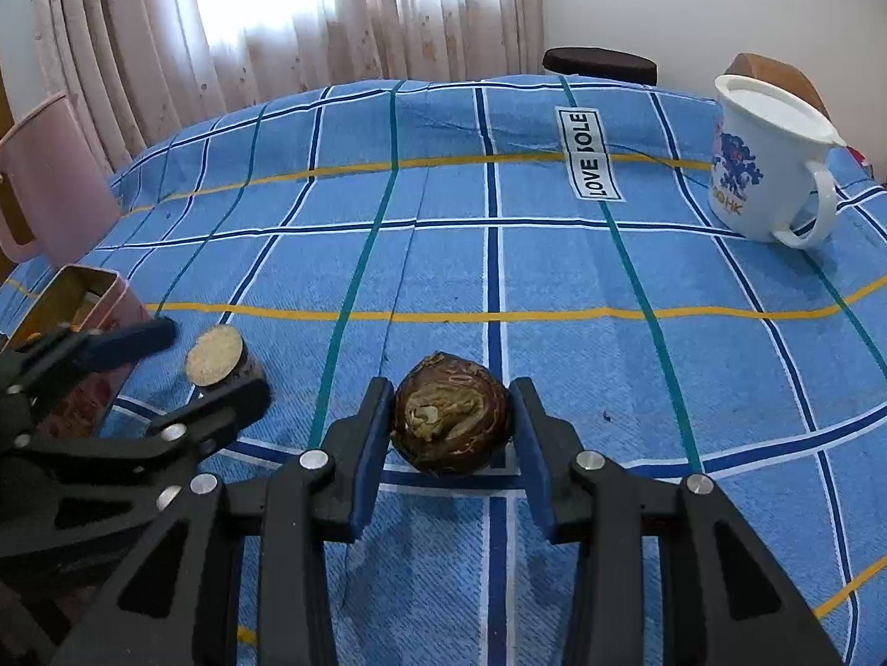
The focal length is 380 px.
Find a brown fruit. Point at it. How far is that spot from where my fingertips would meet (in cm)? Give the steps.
Where the fingertips would meet: pixel (451, 394), depth ≈ 12.9 cm
Brown fruit: pixel (452, 415), depth ≈ 10.0 cm
Forward = object depth - fingertip depth = 10.0 - 12.9 = -2.9 cm
Right of the fingertips ≈ 0.0 cm
Down from the fingertips ≈ -0.2 cm
Straight-line distance = √(forward² + right² + down²) = √((-2.9)² + 0.0² + (-0.2)²) = 2.9 cm
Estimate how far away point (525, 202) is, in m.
0.245
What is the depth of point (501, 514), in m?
0.110
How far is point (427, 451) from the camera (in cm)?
9.8
